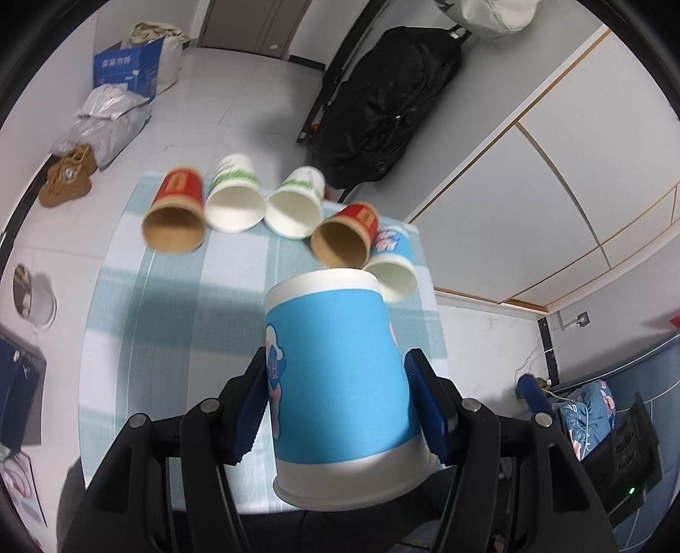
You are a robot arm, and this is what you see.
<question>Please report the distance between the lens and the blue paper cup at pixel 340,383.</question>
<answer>About 0.08 m.</answer>
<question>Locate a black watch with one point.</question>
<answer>I'd need a view that shows the black watch, and this one doesn't.</answer>
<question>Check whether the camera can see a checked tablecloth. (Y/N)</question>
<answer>Y.</answer>
